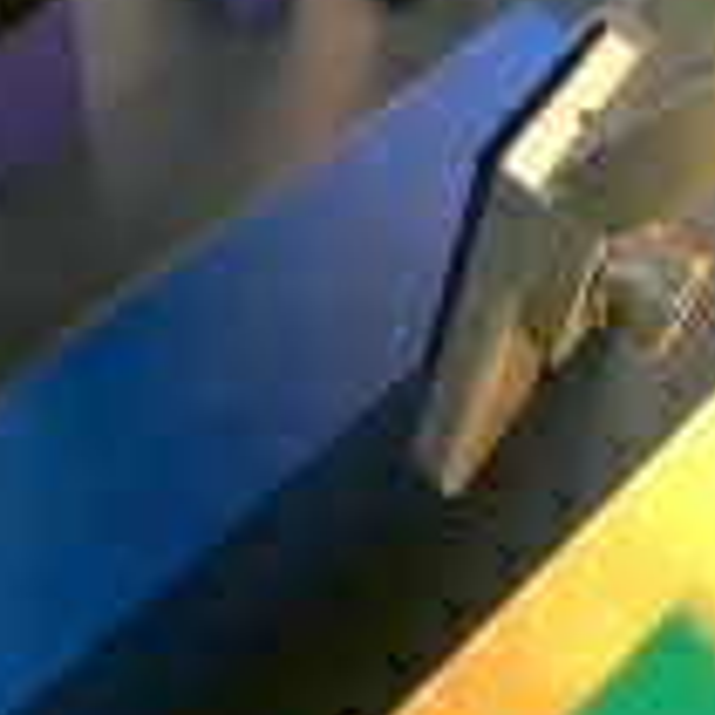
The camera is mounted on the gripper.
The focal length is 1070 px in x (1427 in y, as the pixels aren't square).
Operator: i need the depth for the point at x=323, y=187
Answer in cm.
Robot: Roughly 19.1 centimetres.
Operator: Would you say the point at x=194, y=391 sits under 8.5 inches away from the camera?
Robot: yes
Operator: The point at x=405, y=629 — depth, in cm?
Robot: It's 19.3 centimetres away.
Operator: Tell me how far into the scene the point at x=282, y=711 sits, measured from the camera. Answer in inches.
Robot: About 7.2 inches from the camera.
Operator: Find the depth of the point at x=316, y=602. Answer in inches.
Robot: The depth is 7.6 inches.
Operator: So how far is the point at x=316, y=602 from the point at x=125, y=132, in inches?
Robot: roughly 4.0 inches
